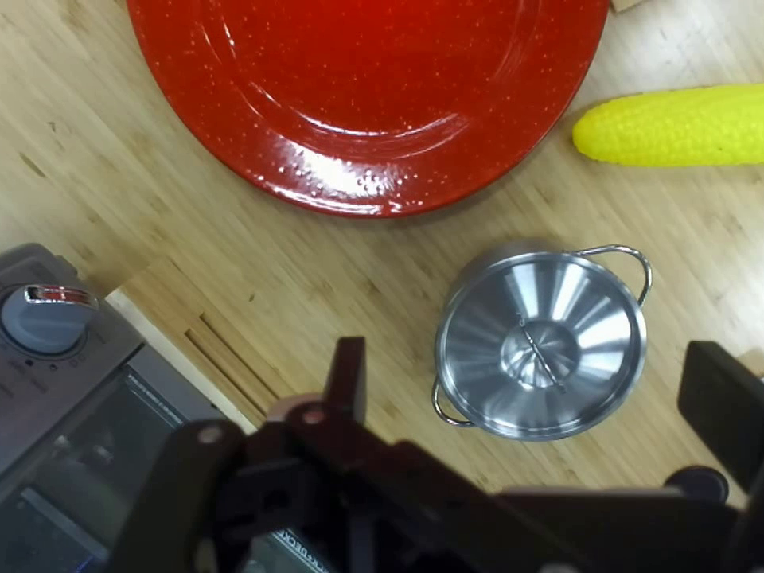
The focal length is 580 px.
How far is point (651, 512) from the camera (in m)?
0.092
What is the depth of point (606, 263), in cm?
37.6
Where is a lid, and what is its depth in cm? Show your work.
Position in the image: (547, 351)
Edges: (436, 336), (646, 347)
Size in pixels = sqrt((646 - 436)^2 + (347 - 336)^2) = 210 px
True size: about 11.9 cm
Distance = focal length * true size / size in pixels = 580 * 11.9 / 210 = 32.9 cm
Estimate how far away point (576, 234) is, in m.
0.372
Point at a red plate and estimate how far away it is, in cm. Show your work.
Position in the image: (372, 91)
Edges: (173, 109), (566, 109)
Size in pixels = 566 - 173 = 393 px
True size: about 22.0 cm
Distance = focal length * true size / size in pixels = 580 * 22.0 / 393 = 32.5 cm
